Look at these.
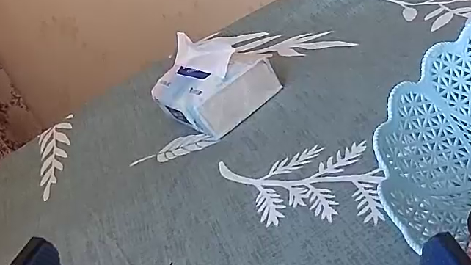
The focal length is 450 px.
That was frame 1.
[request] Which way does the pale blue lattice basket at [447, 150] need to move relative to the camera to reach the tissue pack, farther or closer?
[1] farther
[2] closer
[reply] 1
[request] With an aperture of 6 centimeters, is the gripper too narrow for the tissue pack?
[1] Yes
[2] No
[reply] 1
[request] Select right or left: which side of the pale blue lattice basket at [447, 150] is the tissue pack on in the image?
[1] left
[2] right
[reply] 1
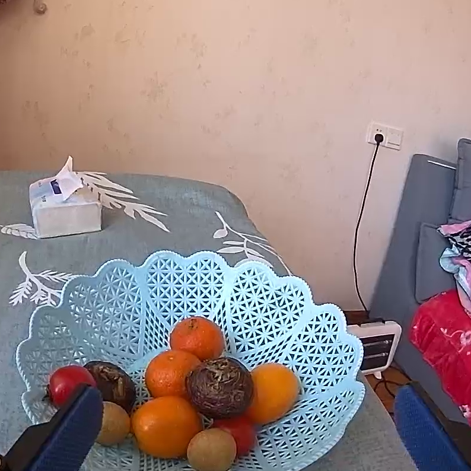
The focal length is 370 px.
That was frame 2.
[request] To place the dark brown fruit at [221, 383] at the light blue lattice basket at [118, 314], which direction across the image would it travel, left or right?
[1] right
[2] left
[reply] 2
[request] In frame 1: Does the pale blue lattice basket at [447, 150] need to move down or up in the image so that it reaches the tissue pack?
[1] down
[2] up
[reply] 2
